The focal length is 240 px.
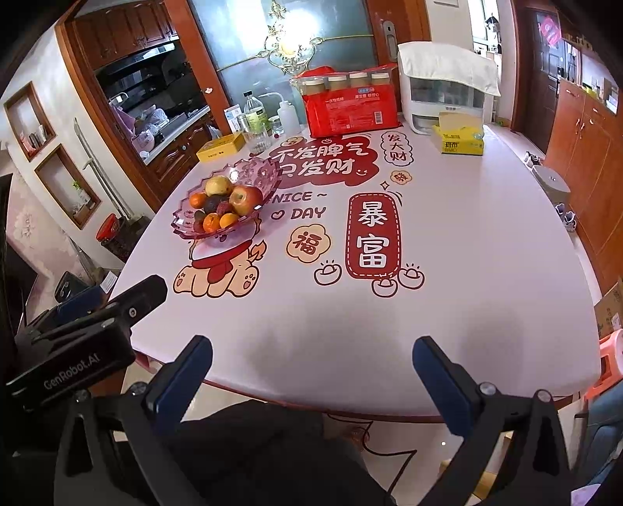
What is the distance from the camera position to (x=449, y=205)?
416mm

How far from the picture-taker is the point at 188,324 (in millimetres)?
388

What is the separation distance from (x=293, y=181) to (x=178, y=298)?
15.16 inches

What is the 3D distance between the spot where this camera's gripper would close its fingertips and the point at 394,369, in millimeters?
206

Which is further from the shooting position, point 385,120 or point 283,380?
point 385,120

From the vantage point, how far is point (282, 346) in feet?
1.088

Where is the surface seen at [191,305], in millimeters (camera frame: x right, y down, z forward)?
(-233, 71, 412)

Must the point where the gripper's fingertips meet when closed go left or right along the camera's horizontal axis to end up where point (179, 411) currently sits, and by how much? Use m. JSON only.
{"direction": "left", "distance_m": 0.058}

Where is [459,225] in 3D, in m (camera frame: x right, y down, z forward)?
(0.276, -0.081, 0.382)

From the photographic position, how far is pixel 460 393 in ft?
0.228

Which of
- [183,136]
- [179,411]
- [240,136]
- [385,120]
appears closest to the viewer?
[179,411]

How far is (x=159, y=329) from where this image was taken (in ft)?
1.301

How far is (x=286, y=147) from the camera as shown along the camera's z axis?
701 mm

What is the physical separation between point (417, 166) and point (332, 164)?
0.220 metres

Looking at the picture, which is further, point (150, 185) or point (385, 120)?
point (150, 185)

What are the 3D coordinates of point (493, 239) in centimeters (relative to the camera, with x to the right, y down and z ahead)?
(33.6, -5.4, 34.7)

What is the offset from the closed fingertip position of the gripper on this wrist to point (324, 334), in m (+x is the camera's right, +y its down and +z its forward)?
(0.016, 0.058, 0.199)

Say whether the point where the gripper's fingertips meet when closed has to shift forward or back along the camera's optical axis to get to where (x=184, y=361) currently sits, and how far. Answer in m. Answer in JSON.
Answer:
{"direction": "back", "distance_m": 0.039}

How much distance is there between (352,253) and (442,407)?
331 mm

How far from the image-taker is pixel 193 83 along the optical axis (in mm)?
1599

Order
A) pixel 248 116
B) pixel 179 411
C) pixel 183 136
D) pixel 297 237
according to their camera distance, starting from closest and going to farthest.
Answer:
pixel 179 411, pixel 297 237, pixel 248 116, pixel 183 136

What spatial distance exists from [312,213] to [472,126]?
52.5 centimetres

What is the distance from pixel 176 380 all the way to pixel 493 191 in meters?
0.620

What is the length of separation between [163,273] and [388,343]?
19.70 inches

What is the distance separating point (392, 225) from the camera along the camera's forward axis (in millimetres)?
416

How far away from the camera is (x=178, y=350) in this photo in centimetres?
36.0

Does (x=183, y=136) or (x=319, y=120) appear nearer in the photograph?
(x=319, y=120)
